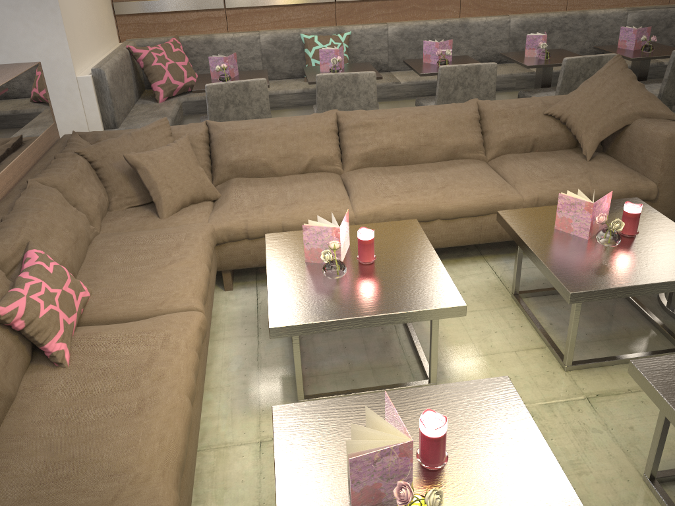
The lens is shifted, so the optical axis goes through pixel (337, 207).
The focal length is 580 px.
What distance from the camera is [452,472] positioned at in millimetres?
1341

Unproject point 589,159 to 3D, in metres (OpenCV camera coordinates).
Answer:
(1.32, -0.25, 3.05)

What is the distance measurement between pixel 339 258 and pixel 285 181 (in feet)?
3.04

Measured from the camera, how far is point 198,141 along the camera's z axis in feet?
9.92

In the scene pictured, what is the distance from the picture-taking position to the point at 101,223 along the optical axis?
8.69 feet

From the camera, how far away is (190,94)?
4.53 metres

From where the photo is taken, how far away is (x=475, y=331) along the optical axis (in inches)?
96.8

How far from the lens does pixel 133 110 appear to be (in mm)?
4175

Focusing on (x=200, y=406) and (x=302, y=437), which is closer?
(x=302, y=437)

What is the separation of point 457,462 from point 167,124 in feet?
7.17

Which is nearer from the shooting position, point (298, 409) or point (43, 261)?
point (298, 409)

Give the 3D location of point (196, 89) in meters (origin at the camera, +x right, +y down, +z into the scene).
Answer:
(-0.92, -0.77, 3.83)

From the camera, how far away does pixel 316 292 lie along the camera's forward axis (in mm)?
2041

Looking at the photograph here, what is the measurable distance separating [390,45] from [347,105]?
1406mm

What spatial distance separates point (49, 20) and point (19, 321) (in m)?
2.39

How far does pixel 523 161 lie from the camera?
310cm

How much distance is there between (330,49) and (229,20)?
1.17 metres

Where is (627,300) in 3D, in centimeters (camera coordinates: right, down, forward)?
(130, 42, 262)

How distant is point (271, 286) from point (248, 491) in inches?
26.1

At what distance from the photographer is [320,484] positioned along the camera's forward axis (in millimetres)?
1328

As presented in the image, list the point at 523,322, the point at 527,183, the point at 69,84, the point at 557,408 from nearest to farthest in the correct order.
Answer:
the point at 557,408, the point at 523,322, the point at 527,183, the point at 69,84

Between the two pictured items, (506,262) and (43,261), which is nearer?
(43,261)

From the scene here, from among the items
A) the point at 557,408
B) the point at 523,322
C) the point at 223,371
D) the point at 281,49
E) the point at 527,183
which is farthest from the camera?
the point at 281,49
